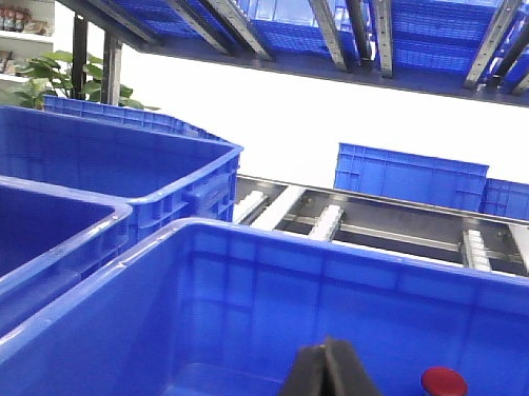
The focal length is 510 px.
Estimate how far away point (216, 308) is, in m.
0.495
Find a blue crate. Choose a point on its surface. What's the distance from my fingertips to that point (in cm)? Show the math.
Where the fingertips would meet: pixel (325, 381), depth: about 11.7 cm
Blue crate: pixel (394, 174), depth: about 114.5 cm
Forward = object depth - fingertip depth = 114.5 - 11.7 = 102.8 cm
Right of the fingertips: about 16.0 cm
Down from the fingertips: about -18.2 cm
Straight-line distance = sqrt(forward^2 + right^2 + down^2) = sqrt(102.8^2 + 16.0^2 + (-18.2)^2) = 105.6 cm
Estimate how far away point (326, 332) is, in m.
0.480
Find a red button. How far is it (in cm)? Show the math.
Pixel: (446, 384)
Edge pixels: (422, 383), (466, 383)
Apparent size = 466 - 422 = 44 px
True size: about 3.7 cm
Distance from the camera = focal length * true size / apparent size = 510 * 3.7 / 44 = 42.9 cm
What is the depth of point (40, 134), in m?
0.815
